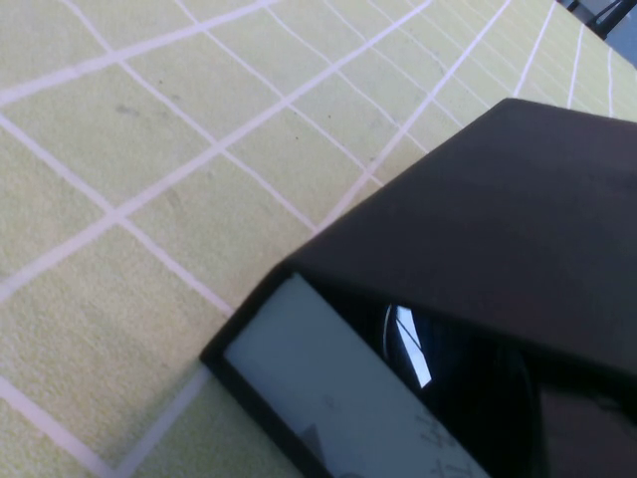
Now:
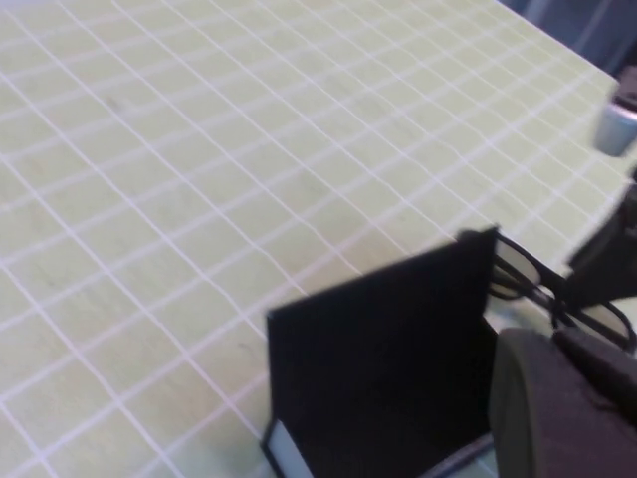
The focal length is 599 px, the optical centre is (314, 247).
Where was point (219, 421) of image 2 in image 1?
[108, 259]
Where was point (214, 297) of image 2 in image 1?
[47, 13]
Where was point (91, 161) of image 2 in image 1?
out of view
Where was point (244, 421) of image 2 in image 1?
[168, 262]
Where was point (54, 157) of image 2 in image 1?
out of view
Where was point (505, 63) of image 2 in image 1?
out of view
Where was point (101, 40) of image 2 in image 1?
out of view
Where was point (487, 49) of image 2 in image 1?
out of view
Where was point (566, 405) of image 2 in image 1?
on the gripper
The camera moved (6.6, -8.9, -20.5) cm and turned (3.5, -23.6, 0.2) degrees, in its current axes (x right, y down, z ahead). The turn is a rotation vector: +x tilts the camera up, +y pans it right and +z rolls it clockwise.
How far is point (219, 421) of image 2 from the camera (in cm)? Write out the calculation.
Same point in image 1: (108, 259)
Lens distortion: small
With the camera's turn undone = (108, 259) rotated by (-3.5, 23.6, -0.2) degrees = (362, 295)
Disparity in x = 362 − 219 = 143 px
Pixels from centre = 362 − 314 = 48 px
Depth = (focal length × move right − pixels from centre × move ahead) ÷ disparity = (599 × 6.6 − 48 × (-20.5)) ÷ 143 = (3953.4 − (-984)) ÷ 143 = 4937.4 ÷ 143 = 34.5 cm
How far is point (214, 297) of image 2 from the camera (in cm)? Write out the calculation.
Same point in image 1: (47, 13)
Lens distortion: small
With the camera's turn undone = (47, 13) rotated by (-3.5, 23.6, -0.2) degrees = (311, 73)
Disparity in y = 73 − 297 = -224 px
Pixels from centre = 73 − 247 = -174 px
Depth = (focal length × move down − pixels from centre × move ahead) ÷ disparity = (599 × (-8.9) − (-174) × (-20.5)) ÷ (-224) = (-5331.1 − 3567) ÷ (-224) = -8898.1 ÷ (-224) = 39.7 cm
